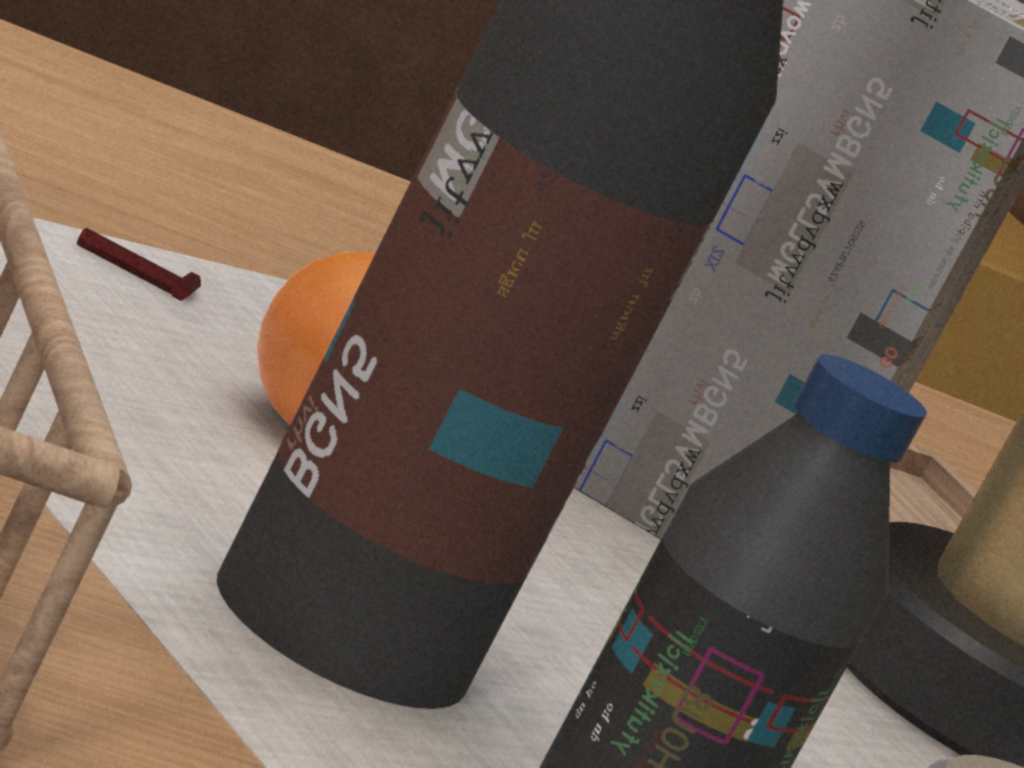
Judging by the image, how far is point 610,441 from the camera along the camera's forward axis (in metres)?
1.16

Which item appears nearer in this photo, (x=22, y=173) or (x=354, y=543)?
(x=354, y=543)

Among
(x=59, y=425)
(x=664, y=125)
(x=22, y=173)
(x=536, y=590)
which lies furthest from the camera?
(x=22, y=173)

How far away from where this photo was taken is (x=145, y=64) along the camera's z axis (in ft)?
12.52

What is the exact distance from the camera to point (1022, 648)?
43.68 inches

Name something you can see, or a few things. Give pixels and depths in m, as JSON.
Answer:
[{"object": "bottle", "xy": [753, 592], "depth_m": 0.831}]

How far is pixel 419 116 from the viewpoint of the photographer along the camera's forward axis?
3.72 m

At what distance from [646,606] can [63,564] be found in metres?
0.16

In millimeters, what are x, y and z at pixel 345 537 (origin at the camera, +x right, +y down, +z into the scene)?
(-44, 40, 901)

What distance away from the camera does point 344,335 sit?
91.1cm

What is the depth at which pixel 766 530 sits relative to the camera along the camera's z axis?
831 millimetres

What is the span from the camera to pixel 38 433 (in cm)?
97.6

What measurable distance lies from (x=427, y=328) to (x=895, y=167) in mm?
276

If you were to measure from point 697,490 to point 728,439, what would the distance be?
297 millimetres

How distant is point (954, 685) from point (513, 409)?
26.3 centimetres

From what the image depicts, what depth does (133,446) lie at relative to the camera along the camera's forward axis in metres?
1.00

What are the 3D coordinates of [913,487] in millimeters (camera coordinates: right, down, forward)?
(159, 41, 1364)

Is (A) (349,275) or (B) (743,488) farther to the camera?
(A) (349,275)
